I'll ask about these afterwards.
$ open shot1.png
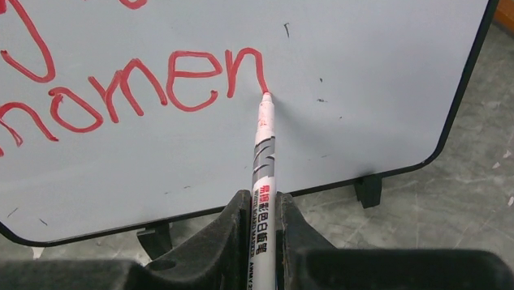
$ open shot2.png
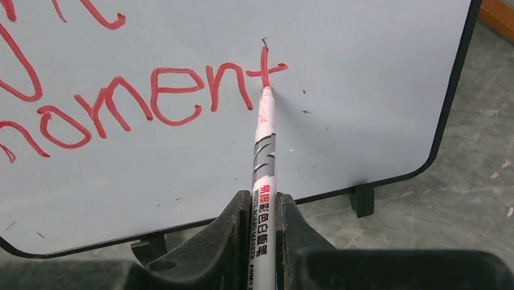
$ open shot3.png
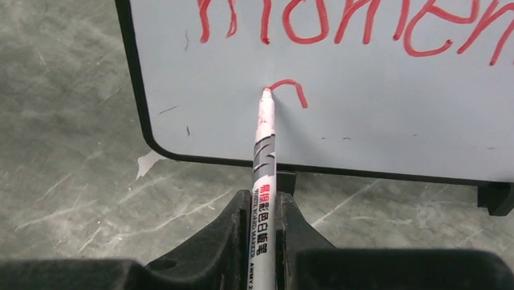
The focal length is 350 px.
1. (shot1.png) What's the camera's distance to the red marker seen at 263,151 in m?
0.155
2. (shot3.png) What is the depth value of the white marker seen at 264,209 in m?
0.133
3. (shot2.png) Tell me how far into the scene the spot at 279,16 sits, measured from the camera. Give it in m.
0.155
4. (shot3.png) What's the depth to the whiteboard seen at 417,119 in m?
0.191
